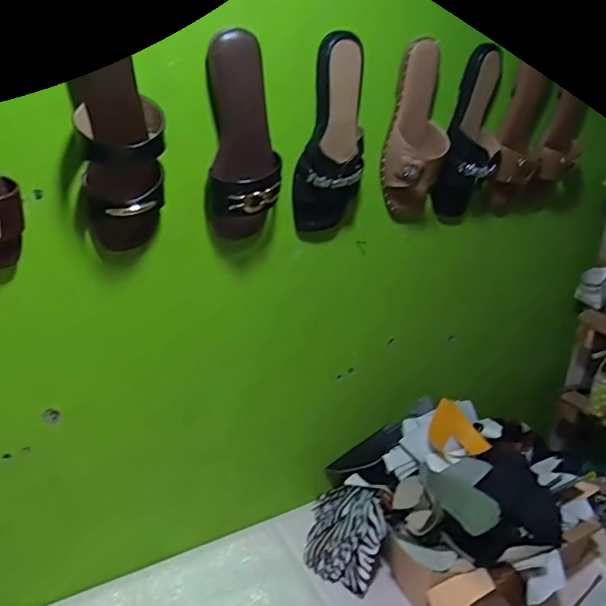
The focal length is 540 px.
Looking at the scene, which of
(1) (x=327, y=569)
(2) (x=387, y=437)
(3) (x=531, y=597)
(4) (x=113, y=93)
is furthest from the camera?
(2) (x=387, y=437)

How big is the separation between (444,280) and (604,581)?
678 mm

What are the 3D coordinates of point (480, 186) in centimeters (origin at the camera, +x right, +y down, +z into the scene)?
(27.4, -18.0, 83.6)

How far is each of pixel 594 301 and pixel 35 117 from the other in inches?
38.04

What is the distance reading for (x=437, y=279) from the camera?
1.27 meters

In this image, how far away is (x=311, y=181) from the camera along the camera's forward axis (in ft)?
2.28

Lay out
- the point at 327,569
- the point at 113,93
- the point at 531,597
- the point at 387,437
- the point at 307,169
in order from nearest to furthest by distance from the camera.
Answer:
the point at 113,93, the point at 307,169, the point at 531,597, the point at 327,569, the point at 387,437

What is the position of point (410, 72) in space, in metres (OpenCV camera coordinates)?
(0.141, -0.302, 0.707)

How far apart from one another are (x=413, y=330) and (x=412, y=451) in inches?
21.15

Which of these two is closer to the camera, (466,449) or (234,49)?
(234,49)

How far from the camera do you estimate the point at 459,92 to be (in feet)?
2.57

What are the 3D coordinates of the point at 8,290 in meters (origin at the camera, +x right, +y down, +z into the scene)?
(-0.343, -0.014, 0.630)

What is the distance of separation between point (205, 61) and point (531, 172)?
21.00 inches

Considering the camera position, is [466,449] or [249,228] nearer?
[249,228]

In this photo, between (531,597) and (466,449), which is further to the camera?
(466,449)

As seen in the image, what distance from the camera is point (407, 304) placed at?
1.34 meters

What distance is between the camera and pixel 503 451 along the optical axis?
90.0cm

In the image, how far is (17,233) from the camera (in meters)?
0.58

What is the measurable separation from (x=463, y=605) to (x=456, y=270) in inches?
28.12

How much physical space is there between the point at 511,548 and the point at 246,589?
0.41 metres

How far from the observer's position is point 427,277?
49.63 inches

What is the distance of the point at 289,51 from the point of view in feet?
2.52

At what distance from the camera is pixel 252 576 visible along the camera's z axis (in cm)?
89.1
